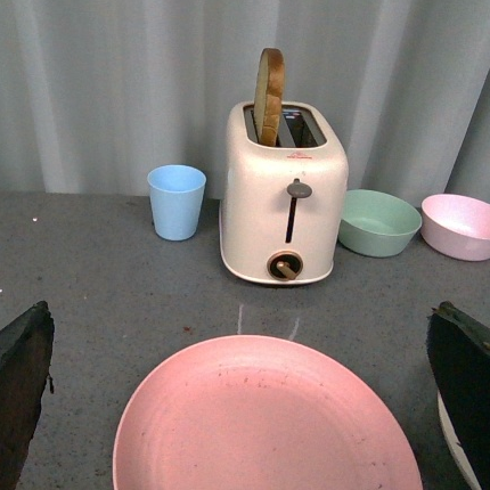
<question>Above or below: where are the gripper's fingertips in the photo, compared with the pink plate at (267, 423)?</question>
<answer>Above.</answer>
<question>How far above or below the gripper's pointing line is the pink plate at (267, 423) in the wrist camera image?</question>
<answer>279 millimetres down.</answer>
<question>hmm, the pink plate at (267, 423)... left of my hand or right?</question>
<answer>Right.</answer>
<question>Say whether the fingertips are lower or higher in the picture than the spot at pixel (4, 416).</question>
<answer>Higher.</answer>
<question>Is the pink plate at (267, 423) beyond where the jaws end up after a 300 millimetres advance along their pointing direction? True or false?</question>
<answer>False.</answer>
